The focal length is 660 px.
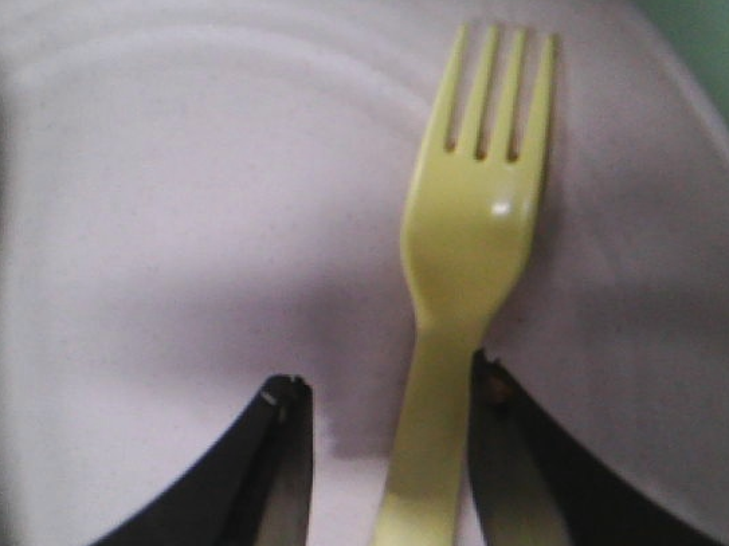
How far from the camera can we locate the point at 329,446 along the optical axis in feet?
0.484

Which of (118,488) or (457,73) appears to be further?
(118,488)

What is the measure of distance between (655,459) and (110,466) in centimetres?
11.8

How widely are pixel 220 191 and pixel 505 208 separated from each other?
0.059 m

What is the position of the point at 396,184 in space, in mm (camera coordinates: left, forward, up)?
(-7, 135, 18)

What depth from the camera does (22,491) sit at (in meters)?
0.157

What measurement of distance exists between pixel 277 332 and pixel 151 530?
0.074 m

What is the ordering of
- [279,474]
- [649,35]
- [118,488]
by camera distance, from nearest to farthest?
[279,474] < [649,35] < [118,488]

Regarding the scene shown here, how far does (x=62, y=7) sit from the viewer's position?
13.6 cm

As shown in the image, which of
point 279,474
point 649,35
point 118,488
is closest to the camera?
point 279,474

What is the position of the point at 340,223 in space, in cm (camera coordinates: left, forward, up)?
(0.5, 13.8, 1.0)

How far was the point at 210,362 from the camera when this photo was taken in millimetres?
147

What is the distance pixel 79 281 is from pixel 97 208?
1.7cm

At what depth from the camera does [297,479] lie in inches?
4.05

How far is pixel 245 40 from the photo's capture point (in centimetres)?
13.3

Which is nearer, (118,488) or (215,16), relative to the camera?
(215,16)

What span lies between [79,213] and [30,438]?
5.3 centimetres

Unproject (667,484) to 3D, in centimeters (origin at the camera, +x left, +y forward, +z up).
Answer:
(-6.1, 13.6, -4.3)

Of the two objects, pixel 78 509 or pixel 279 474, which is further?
pixel 78 509

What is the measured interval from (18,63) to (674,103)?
134 millimetres

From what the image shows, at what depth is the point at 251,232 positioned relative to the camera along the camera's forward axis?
0.460ft

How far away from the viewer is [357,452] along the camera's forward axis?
14.7 centimetres

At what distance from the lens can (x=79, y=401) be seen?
0.152 metres
